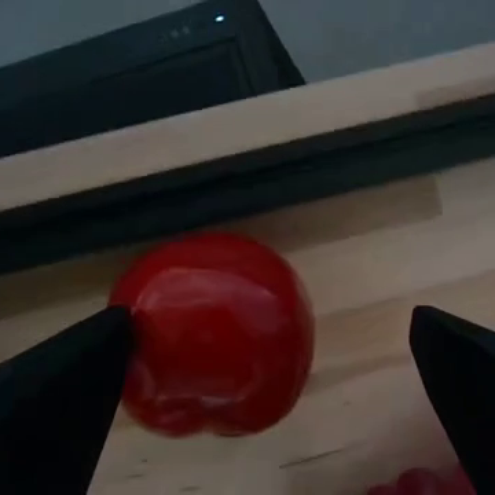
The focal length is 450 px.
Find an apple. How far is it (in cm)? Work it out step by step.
Position in the image: (213, 330)
Edge pixels: (200, 232), (228, 435)
Apparent size = sqrt((228 - 200)^2 + (435 - 232)^2) = 205 px
True size ≈ 5.0 cm
Depth = focal length * true size / apparent size = 450 * 5.0 / 205 = 11.0 cm
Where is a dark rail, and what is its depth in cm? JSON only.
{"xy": [206, 179], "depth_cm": 14.6}
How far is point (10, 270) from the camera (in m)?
0.150
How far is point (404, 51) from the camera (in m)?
0.157
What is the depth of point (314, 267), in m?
0.159
